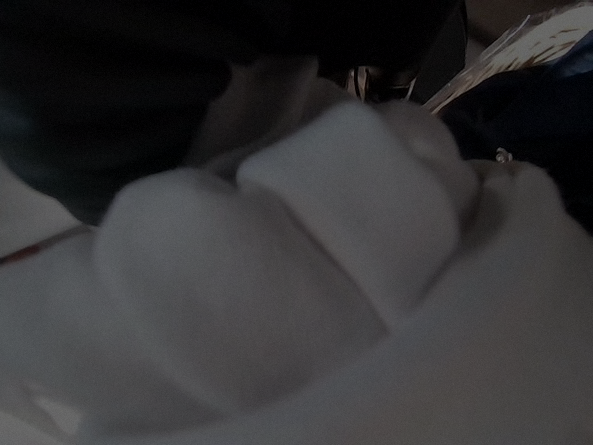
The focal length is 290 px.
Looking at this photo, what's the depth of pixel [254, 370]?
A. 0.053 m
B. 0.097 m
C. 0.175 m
A. 0.053 m
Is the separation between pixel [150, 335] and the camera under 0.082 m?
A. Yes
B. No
A. Yes
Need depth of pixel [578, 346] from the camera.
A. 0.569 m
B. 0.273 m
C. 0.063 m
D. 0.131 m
C. 0.063 m
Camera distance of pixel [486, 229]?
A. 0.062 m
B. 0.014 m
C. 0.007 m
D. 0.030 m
A. 0.062 m
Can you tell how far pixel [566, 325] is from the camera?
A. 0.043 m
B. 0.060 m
B. 0.060 m
